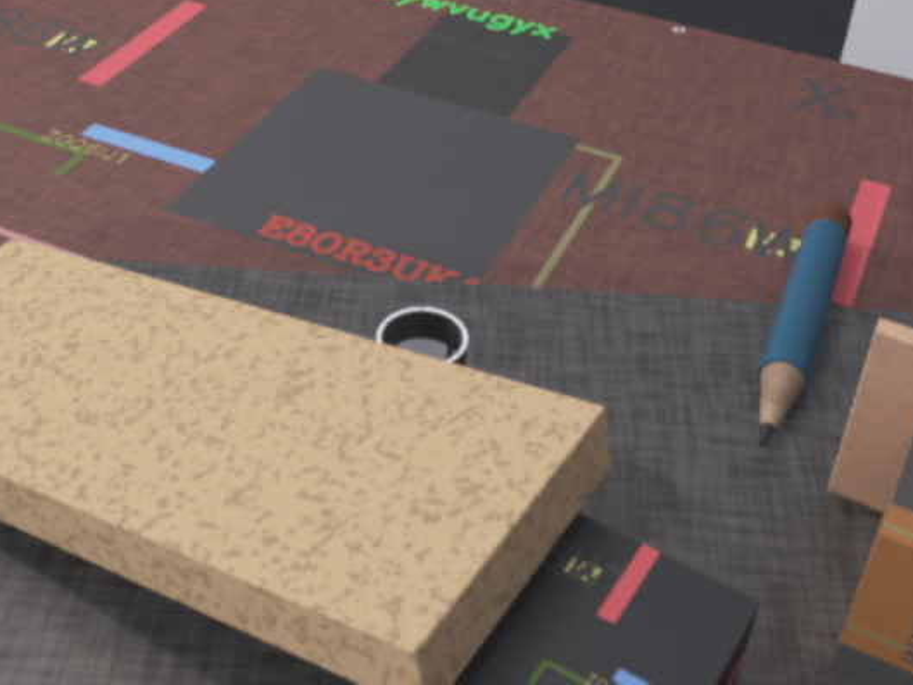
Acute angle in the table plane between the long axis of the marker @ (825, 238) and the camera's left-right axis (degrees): 68
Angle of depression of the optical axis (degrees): 42
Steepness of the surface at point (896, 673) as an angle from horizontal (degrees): 90
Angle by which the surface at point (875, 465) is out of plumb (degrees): 13
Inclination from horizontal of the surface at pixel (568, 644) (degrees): 0
